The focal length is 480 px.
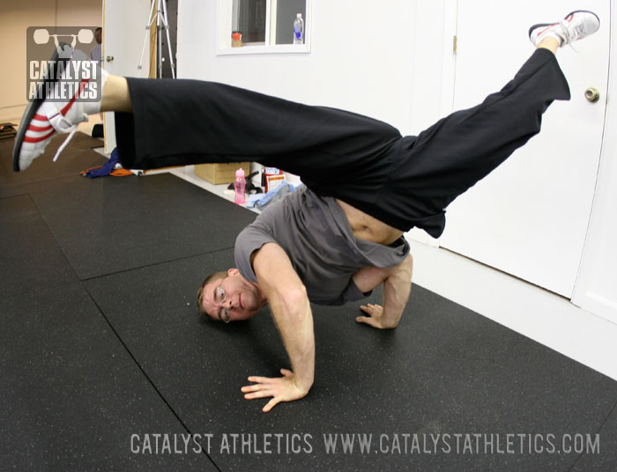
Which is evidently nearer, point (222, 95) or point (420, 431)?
point (222, 95)

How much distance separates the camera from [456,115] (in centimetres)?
147

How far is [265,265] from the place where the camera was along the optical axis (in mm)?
1565

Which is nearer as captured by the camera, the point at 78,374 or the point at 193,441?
the point at 193,441

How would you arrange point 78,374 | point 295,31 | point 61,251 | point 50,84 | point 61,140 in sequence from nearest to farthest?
1. point 50,84
2. point 78,374
3. point 61,251
4. point 295,31
5. point 61,140

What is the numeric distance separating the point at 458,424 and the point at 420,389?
0.19m

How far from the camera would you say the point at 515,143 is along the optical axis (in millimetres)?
1456

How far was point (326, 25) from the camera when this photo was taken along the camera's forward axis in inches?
134

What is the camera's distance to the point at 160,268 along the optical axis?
2602 mm

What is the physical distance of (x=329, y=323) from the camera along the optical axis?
213cm

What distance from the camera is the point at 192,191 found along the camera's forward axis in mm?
4121

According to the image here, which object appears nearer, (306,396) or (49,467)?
(49,467)

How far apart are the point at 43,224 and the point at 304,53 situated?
2222 millimetres

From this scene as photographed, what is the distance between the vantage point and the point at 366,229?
162cm

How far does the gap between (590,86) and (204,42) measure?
365 centimetres

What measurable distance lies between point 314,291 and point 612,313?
1.37 m

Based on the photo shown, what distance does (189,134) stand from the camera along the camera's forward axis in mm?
1267

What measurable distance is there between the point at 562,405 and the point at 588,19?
1.32 metres

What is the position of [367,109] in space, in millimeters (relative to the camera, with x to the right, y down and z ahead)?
(398, -847, 3209)

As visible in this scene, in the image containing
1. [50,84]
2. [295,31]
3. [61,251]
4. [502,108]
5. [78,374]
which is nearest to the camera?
[50,84]

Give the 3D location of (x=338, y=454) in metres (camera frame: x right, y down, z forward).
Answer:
(0.09, 0.64, 1.41)

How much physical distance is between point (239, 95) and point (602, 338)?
1.80m

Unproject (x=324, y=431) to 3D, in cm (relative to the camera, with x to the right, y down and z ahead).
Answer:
(5, 61, 150)
